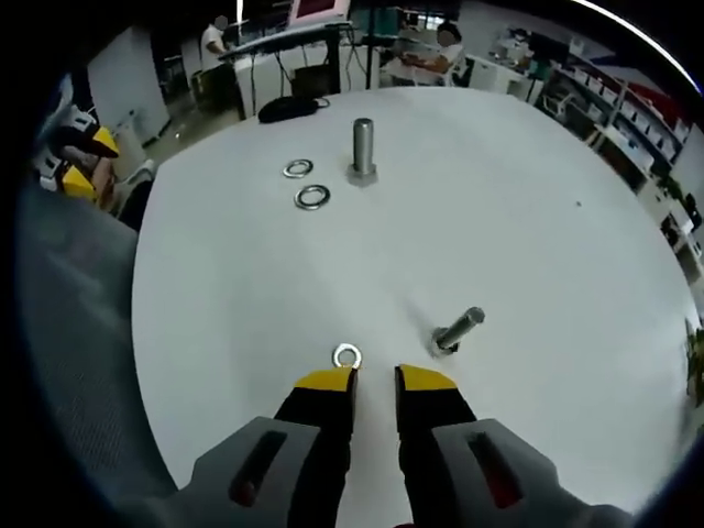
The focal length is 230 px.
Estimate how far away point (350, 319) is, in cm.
15.5
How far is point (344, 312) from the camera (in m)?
0.158
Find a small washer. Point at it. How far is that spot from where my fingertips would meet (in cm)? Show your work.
Where the fingertips would meet: pixel (387, 357), depth ≈ 12.8 cm
Small washer: pixel (345, 347), depth ≈ 14.3 cm
Ahead = object depth - fingertip depth = 14.3 - 12.8 = 1.5 cm
Right of the fingertips ≈ -2.6 cm
Down from the fingertips ≈ -0.1 cm
Distance = √(ahead² + right² + down²) = √(1.5² + (-2.6)² + (-0.1)²) = 3.0 cm
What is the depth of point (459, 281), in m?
0.173
